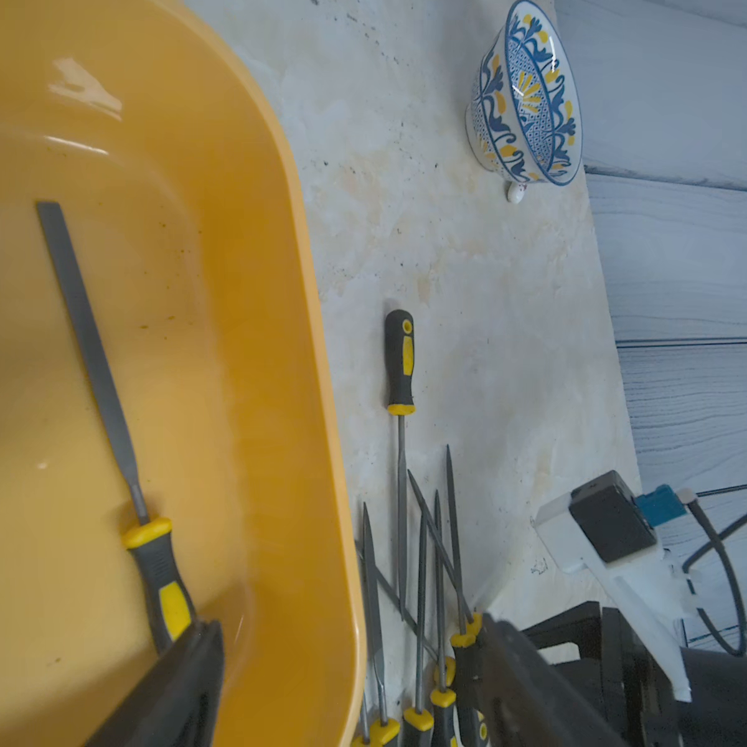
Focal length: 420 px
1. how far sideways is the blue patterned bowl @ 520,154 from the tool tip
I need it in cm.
The side-to-side move that centers the gripper on the blue patterned bowl @ 520,154 is 13.8 centimeters right.
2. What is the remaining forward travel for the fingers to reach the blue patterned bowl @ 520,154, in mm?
To be level with the blue patterned bowl @ 520,154, the gripper must still advance 288 millimeters.
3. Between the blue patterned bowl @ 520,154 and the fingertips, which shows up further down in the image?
The fingertips are further down in the image.
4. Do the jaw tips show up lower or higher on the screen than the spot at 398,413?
In the image, the jaw tips appear lower than the spot at 398,413.
